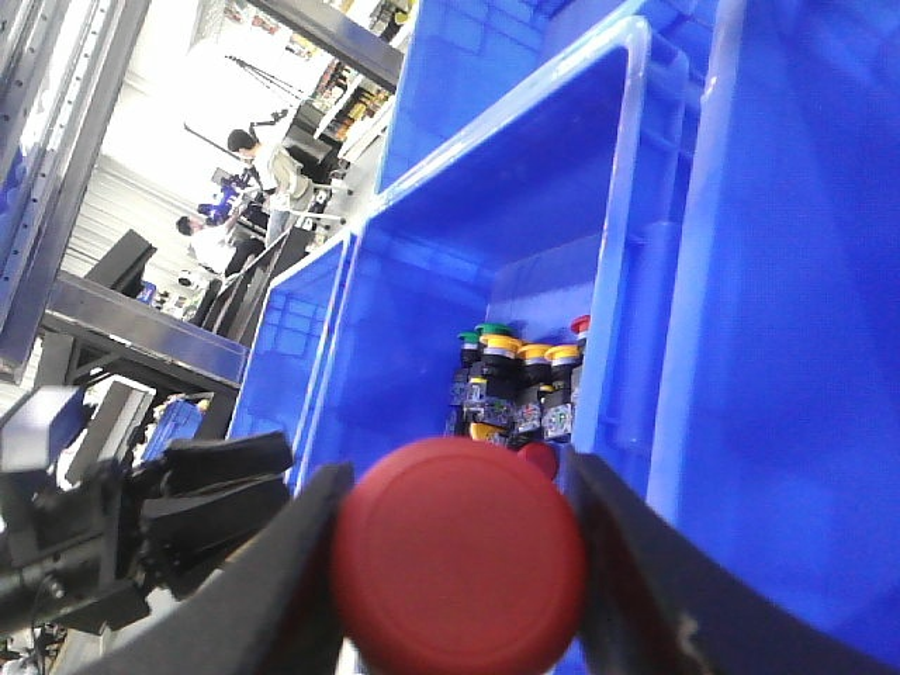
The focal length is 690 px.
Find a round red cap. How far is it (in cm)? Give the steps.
Location: (460, 563)
Edges: (332, 556), (585, 556)
Span in the image = 585 - 332 = 253 px
True span ≈ 3.5 cm
Distance from the camera = focal length × true span / span in the image = 690 × 3.5 / 253 = 9.5 cm
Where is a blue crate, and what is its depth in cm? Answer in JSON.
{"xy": [304, 296], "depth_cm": 108.2}
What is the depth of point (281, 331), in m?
1.11
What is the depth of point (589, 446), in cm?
29.3
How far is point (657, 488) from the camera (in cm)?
25.2
